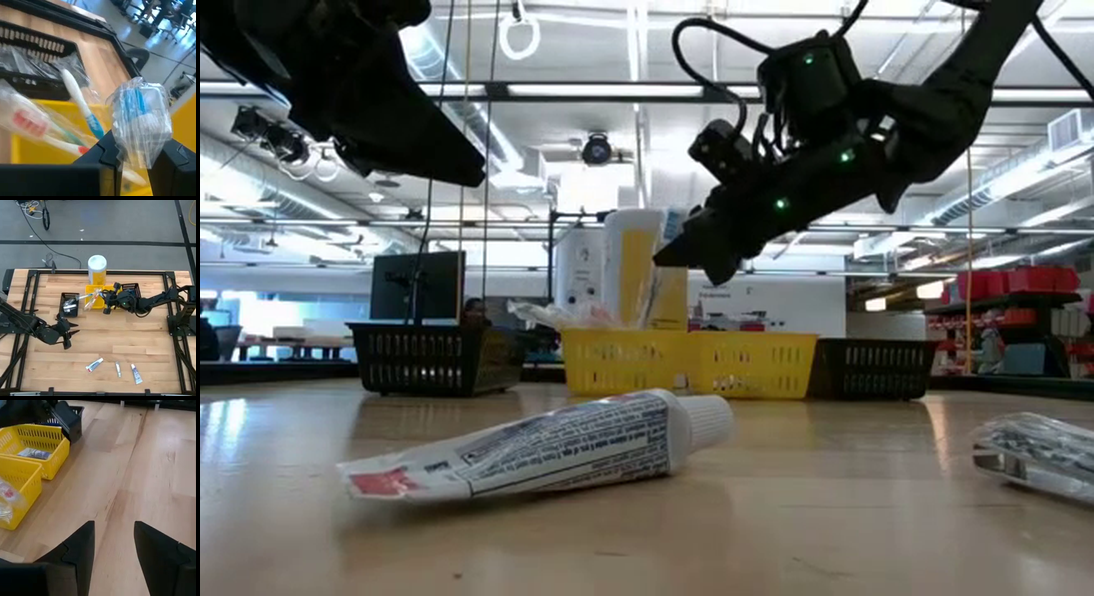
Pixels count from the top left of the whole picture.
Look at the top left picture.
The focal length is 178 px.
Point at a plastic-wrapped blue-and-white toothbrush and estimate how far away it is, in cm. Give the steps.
Location: (137, 114)
Edge pixels: (113, 122), (171, 123)
Size in pixels = √((171 − 113)² + (123 − 122)²) = 58 px
True size ≈ 2.4 cm
Depth = focal length × true size / size in pixels = 178 × 2.4 / 58 = 7.4 cm
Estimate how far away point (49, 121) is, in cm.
15.9
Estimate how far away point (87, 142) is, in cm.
19.1
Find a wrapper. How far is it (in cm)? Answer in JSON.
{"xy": [134, 138], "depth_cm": 7.0}
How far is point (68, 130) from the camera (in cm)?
18.5
